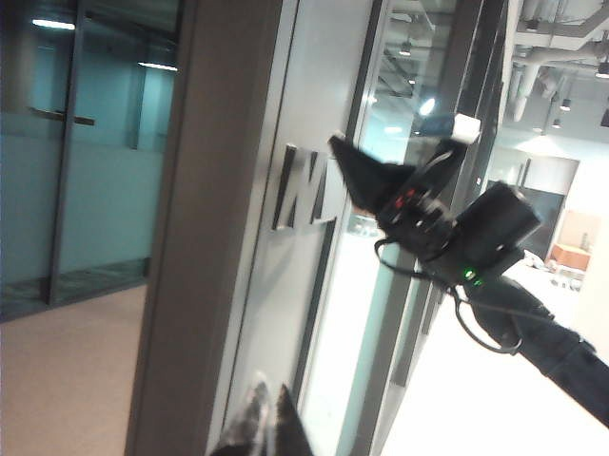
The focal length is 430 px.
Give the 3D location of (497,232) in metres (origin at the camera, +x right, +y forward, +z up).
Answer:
(0.180, 0.423, -0.003)

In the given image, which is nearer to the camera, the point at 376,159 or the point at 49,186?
the point at 376,159

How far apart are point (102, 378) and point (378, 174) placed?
238.2 centimetres

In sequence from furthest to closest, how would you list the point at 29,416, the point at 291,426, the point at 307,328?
the point at 29,416, the point at 307,328, the point at 291,426

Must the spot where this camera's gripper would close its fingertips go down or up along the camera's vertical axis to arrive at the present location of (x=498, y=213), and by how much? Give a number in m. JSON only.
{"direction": "up", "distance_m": 0.054}

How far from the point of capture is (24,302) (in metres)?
2.913

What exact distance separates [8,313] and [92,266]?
794 mm

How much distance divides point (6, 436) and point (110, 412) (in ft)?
1.395

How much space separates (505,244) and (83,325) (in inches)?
118.83

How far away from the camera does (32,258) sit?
9.733ft

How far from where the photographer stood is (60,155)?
3024 mm

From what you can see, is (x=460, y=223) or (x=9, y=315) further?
(x=9, y=315)

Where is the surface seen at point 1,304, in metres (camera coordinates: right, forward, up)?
(-1.963, 2.731, -0.476)

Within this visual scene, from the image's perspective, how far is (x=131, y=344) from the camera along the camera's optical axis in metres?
2.750

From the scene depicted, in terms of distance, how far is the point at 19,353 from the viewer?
2.351 meters

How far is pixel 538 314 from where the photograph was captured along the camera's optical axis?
1.370 feet

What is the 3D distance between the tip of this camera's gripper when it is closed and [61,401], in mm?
2408

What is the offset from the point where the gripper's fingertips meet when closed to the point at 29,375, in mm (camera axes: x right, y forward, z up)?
(-1423, 2092, -704)

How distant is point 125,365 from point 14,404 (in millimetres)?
604

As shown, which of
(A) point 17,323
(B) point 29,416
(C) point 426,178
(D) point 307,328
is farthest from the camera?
(A) point 17,323

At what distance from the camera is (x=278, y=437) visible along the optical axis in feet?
0.259

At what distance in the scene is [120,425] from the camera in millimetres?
1976

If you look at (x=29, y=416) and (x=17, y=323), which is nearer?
(x=29, y=416)

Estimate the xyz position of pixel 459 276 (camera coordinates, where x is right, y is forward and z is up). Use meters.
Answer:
(0.149, 0.439, -0.049)

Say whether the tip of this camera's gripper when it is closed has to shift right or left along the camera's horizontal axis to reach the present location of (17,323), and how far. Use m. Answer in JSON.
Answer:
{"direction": "left", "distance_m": 1.816}

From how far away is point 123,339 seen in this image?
278.1cm

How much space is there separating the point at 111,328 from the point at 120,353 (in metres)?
0.373
